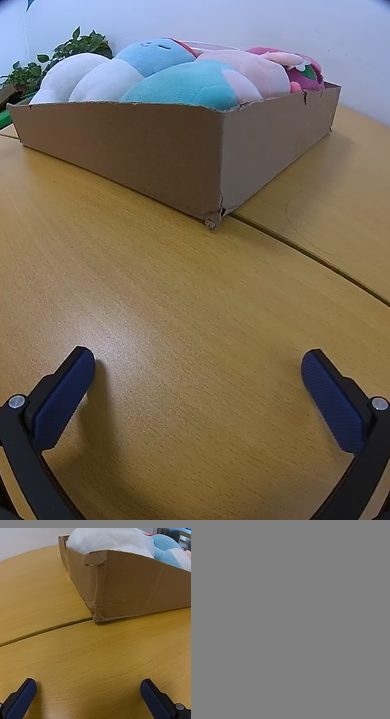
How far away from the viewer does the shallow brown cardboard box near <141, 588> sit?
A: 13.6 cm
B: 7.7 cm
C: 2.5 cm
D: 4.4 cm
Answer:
A
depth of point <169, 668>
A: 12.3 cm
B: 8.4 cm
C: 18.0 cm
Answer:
A
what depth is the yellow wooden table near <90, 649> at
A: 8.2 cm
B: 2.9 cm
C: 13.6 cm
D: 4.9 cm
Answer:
C
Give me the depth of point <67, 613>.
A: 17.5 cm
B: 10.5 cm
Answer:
A
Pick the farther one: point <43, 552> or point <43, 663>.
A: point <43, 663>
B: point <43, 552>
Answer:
B
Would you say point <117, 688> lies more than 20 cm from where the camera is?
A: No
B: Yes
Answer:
A
